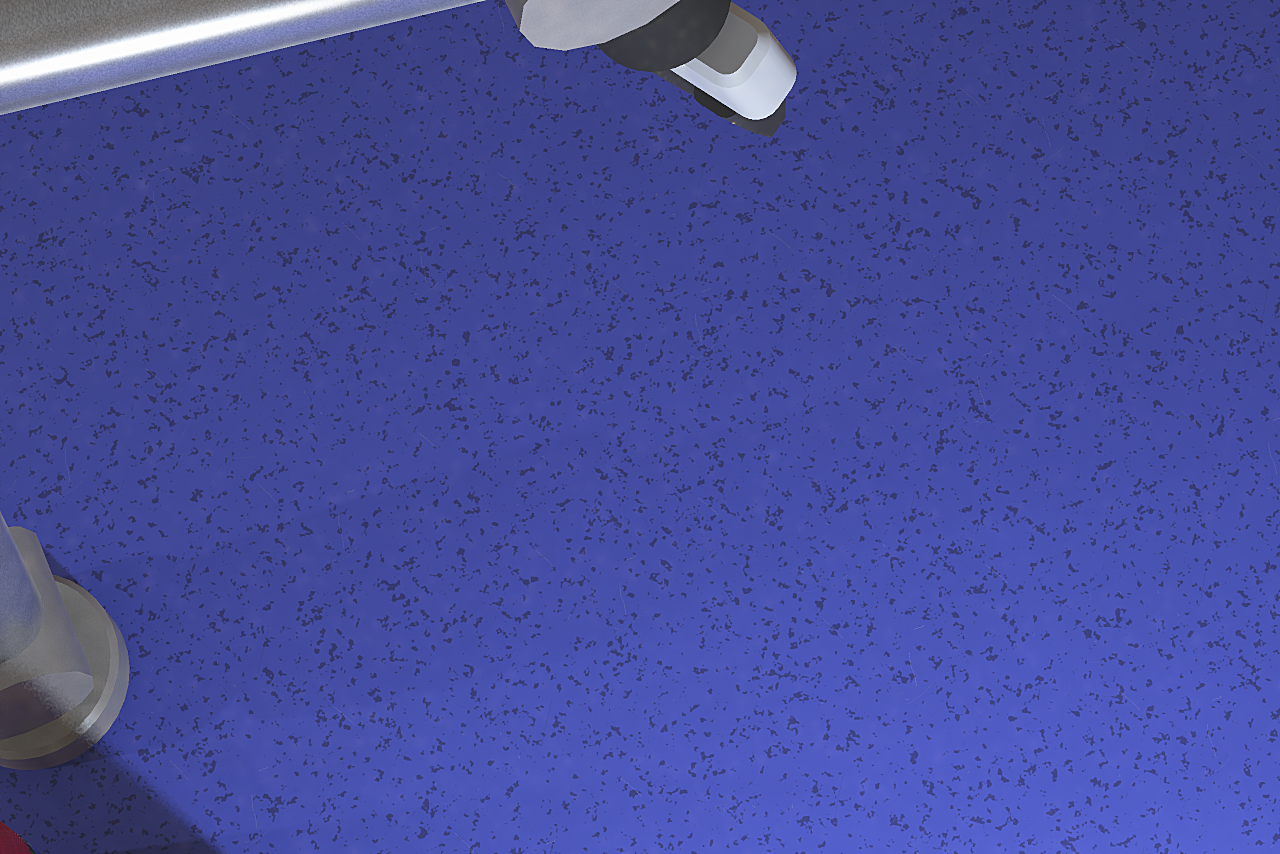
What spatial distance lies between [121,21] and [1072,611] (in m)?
0.816

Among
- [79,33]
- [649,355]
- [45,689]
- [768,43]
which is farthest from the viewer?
[649,355]

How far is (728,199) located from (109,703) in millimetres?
480

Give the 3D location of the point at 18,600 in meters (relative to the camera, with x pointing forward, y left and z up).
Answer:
(1.656, 0.330, -0.092)

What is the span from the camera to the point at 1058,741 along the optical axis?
5.854 ft

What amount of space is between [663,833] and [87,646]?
1.150 ft

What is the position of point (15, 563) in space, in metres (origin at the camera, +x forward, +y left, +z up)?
(1.634, 0.327, -0.071)

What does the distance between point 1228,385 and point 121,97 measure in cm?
70.7

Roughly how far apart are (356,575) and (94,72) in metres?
0.701

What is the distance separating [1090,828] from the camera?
1767mm

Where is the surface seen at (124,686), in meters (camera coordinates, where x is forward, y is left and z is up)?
(1.825, 0.301, -0.152)

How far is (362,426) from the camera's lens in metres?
1.878

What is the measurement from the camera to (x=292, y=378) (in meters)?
1.892

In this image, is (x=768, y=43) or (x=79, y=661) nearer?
(x=768, y=43)

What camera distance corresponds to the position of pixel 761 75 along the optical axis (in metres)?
1.396

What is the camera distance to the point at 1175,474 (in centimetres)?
183.1

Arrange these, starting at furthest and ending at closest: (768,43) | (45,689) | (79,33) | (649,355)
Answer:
(649,355)
(45,689)
(768,43)
(79,33)

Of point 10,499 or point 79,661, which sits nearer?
point 79,661

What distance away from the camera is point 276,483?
1.871 m

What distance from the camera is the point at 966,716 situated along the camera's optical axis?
5.883ft

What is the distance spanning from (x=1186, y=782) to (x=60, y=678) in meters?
0.634

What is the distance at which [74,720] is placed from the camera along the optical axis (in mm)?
1795

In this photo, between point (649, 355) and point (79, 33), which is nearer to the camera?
point (79, 33)
